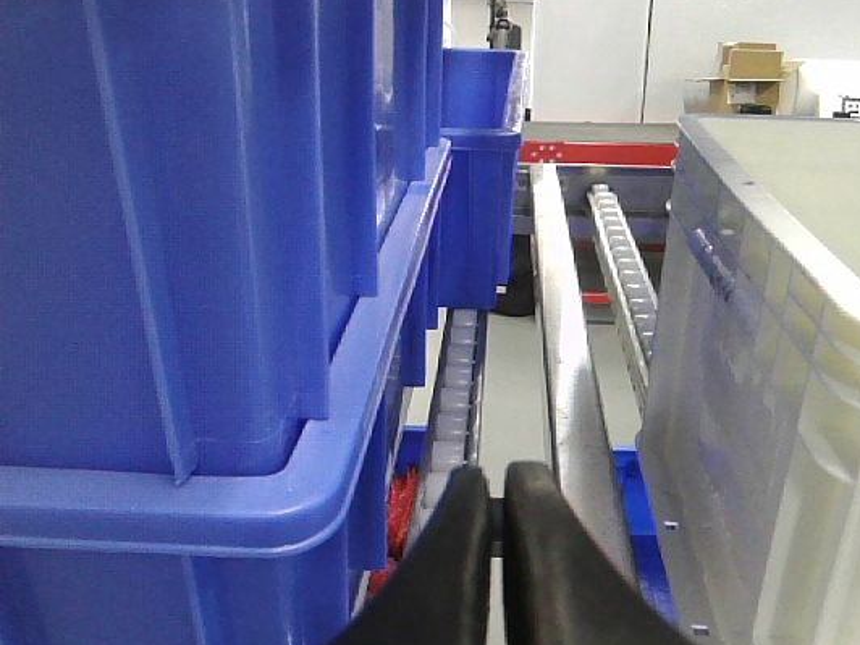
Query: If I want the fingers aimed exactly at the gap btwn stacked blue bins at (x=196, y=290), how do I shift them without going forward?
Result: Slide 78 millimetres left and 1 millimetre up.
Query: How far should the end effector advance along its axis to be level with the white bin at (x=841, y=453)?
Result: About 107 millimetres, forward only.
Query: From the jaws, how far left or right is the white bin at (x=841, y=453)?
Result: 105 millimetres right or so.
Query: find the forward offset of the gap btwn stacked blue bins at (x=196, y=290) from the fingertips along the approach axis
Result: 102 millimetres more.
